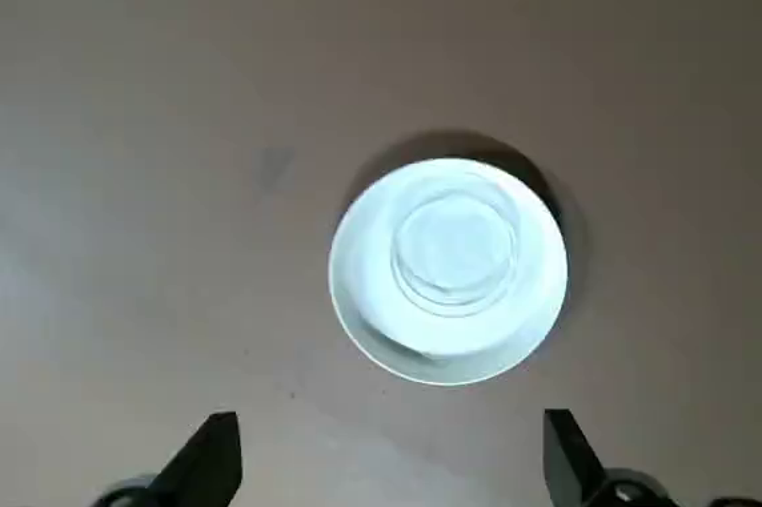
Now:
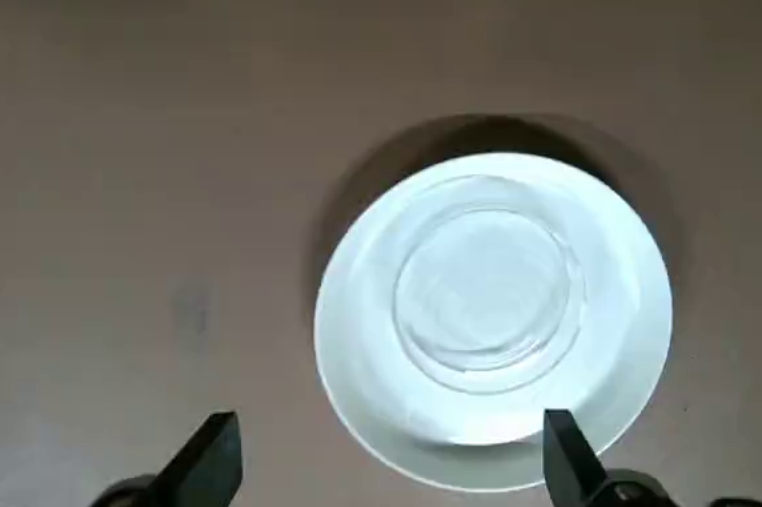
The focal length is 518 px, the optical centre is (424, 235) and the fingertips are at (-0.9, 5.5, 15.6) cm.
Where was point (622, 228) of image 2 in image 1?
[552, 249]
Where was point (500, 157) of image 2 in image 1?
[500, 172]
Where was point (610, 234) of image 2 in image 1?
[545, 249]
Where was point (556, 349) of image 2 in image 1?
[479, 306]
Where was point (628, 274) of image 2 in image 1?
[543, 280]
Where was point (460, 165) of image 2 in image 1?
[475, 166]
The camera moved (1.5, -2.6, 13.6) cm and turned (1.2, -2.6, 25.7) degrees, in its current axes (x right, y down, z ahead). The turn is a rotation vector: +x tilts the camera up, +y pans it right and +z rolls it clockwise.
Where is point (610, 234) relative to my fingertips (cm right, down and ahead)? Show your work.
Match in image 1: (545, 249)
Lens distortion: small
Without the rotation = (545, 249) rotated by (-1.2, 2.6, -25.7) degrees = (566, 200)
Parallax in x = 566 − 610 = -44 px
Pixels from centre = 566 − 424 = 142 px
Depth = (focal length × move right − pixels from centre × move ahead) / parallax = (518 × 1.5 − 142 × 13.6) / (-44) = (777 − 1931.2) / (-44) = -1154.2 / (-44) = 26.2 cm
Right of the camera = (x − centre x) × depth / focal length = (610 − 424) × 26.2 / 518 = 9.4 cm
Down from the camera = (y − centre y) × depth / focal length = (234 − 235) × 26.2 / 518 = -0.1 cm
Offset = (right, down, depth) − fingertips = (9.4, -0.1, 26.2) − (-0.9, 5.5, 15.6) = (10.3, -5.6, 10.6) cm
Is that point where the fingertips would close? no
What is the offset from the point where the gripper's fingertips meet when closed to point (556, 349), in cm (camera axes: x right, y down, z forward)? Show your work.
Match in image 1: (479, 306)
Lens distortion: small
Without the rotation = (479, 306) rotated by (-1.2, 2.6, -25.7) degrees = (530, 281)
Parallax in y = 281 − 349 = -68 px
Pixels from centre = 281 − 235 = 46 px
Depth = (focal length × move down − pixels from centre × move ahead) / parallax = (518 × (-2.6) − 46 × 13.6) / (-68) = (-1346.8 − 625.6) / (-68) = -1972.4 / (-68) = 29.0 cm
Right of the camera = (x − centre x) × depth / focal length = (556 − 424) × 29.0 / 518 = 7.4 cm
Down from the camera = (y − centre y) × depth / focal length = (349 − 235) × 29.0 / 518 = 6.4 cm
Offset = (right, down, depth) − fingertips = (7.4, 6.4, 29.0) − (-0.9, 5.5, 15.6) = (8.3, 0.9, 13.4) cm
Is that point where the fingertips would close? no
